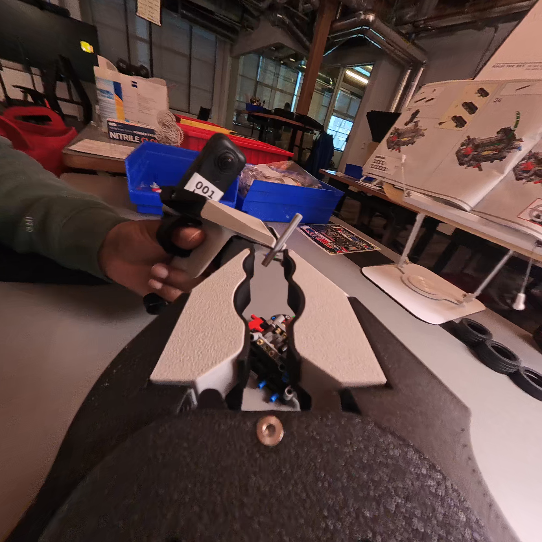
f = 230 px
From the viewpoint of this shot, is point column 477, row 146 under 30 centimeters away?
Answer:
No.
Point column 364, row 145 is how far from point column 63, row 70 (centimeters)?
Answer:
497 centimeters.
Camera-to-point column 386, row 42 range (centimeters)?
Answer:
365 centimeters.
